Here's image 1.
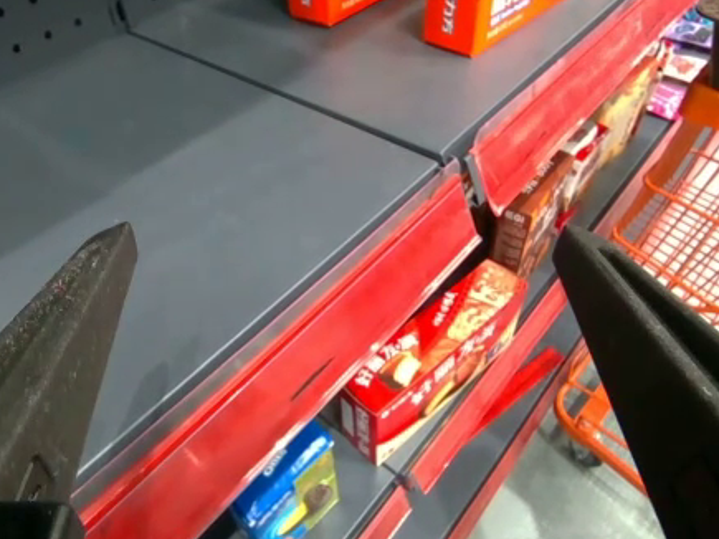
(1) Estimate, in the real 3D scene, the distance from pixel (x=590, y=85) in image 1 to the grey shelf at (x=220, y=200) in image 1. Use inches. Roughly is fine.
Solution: ~9 in
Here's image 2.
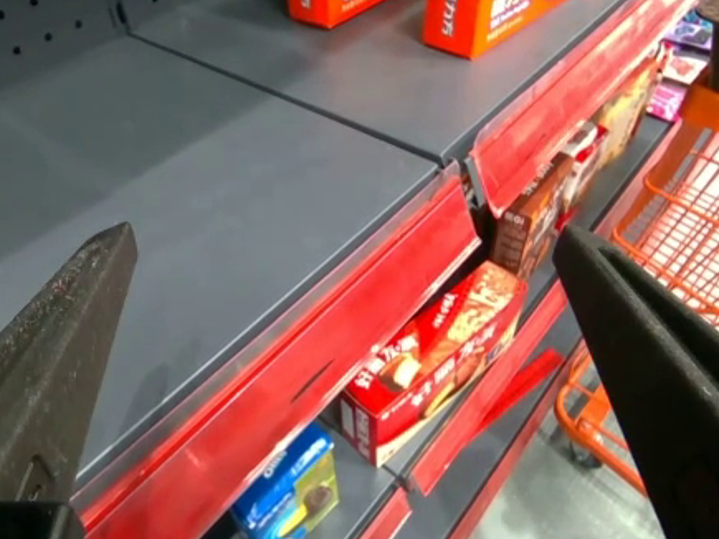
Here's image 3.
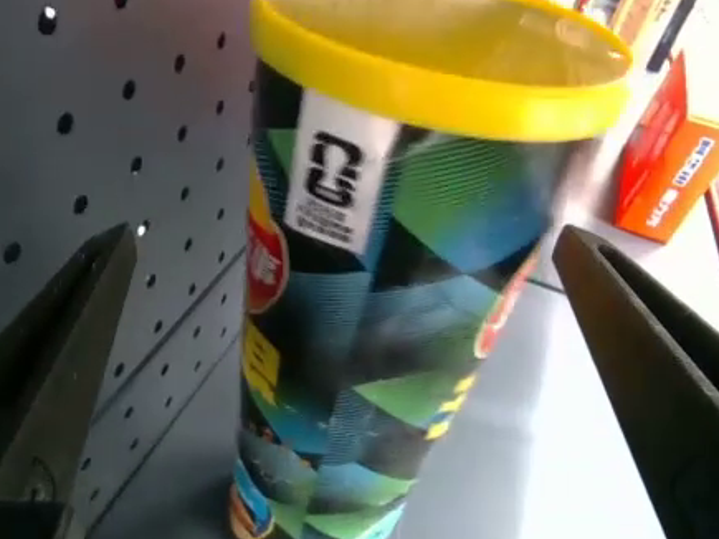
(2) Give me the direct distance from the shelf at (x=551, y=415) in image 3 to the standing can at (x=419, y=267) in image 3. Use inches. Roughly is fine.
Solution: ~8 in
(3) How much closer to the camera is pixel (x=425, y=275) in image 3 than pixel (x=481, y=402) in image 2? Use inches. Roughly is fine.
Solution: 22 in
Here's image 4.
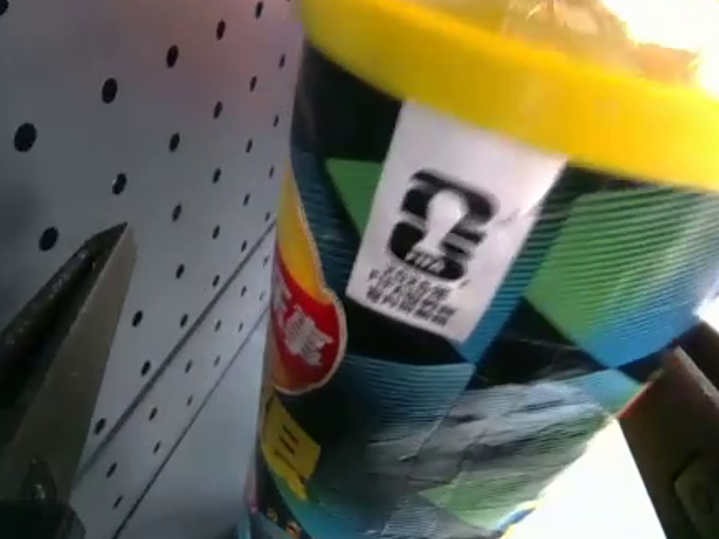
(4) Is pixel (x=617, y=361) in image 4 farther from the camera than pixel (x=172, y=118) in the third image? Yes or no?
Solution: no
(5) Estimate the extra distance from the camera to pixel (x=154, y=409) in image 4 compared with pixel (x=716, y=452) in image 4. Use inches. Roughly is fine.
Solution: ~5 in
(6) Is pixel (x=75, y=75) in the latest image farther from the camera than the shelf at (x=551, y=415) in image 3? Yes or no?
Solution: no
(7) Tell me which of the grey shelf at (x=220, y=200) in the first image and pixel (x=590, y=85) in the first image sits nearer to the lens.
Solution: the grey shelf at (x=220, y=200) in the first image
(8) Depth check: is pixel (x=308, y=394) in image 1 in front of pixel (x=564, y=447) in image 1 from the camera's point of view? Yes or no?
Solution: yes
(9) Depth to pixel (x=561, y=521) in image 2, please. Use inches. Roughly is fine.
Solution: ~39 in
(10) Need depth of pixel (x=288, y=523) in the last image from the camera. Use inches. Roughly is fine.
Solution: ~5 in
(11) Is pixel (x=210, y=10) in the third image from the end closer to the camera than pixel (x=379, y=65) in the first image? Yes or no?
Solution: no
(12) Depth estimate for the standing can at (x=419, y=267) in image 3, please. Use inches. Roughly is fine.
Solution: ~4 in
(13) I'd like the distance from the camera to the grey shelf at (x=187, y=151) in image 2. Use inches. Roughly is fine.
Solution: ~11 in
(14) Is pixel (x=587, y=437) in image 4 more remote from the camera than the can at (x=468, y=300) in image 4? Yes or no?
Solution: yes
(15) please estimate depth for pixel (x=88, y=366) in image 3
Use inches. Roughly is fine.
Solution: ~4 in
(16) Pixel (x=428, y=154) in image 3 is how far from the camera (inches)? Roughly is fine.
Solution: ~3 in
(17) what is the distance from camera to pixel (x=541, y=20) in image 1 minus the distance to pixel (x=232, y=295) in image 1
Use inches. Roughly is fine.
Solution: ~6 in
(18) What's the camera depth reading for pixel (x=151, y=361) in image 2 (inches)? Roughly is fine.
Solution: ~7 in
